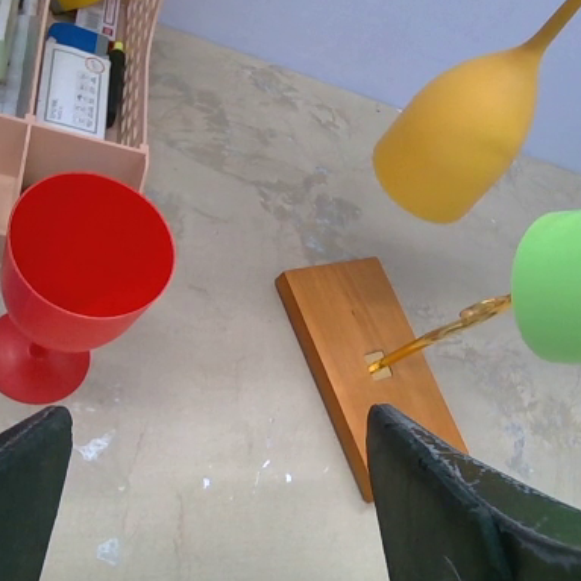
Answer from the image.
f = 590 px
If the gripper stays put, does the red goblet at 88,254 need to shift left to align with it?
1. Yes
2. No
2

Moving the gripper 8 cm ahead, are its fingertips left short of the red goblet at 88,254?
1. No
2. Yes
2

